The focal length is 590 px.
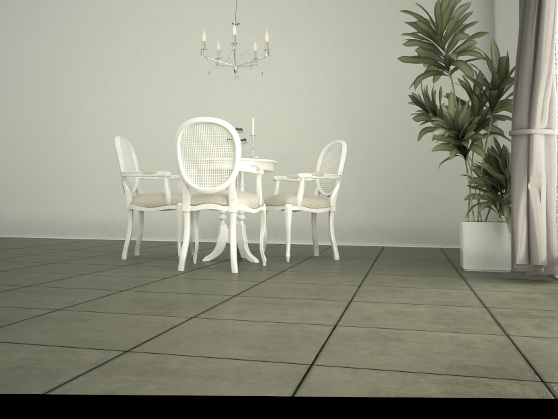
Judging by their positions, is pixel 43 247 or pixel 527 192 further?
pixel 43 247

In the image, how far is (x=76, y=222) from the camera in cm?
786

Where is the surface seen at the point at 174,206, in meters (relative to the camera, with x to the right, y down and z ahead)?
(-0.86, -0.02, 4.89)

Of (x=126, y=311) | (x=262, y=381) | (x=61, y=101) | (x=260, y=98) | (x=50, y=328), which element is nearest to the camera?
(x=262, y=381)

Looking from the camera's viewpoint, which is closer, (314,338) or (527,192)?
(314,338)

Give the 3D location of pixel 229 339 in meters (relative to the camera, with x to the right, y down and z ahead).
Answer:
(-0.17, 0.44, 2.07)

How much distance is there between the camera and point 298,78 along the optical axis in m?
7.22

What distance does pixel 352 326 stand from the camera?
2.33 metres

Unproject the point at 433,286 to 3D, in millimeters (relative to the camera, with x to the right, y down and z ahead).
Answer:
(888, 442, 3505)

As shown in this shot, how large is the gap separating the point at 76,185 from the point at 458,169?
487cm

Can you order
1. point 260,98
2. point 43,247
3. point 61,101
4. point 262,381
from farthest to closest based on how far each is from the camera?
1. point 61,101
2. point 260,98
3. point 43,247
4. point 262,381

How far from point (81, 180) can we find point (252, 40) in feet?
9.64

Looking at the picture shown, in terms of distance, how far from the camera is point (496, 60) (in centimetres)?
414

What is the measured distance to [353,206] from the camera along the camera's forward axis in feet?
23.2

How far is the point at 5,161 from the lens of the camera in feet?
26.5

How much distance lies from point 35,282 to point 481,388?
2.70 metres

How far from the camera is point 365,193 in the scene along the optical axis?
706 cm

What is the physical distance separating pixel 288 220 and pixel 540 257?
1973mm

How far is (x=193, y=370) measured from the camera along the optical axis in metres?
1.68

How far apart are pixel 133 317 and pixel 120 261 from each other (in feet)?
7.96

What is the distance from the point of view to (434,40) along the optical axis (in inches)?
173

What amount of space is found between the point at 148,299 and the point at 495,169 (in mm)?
2702
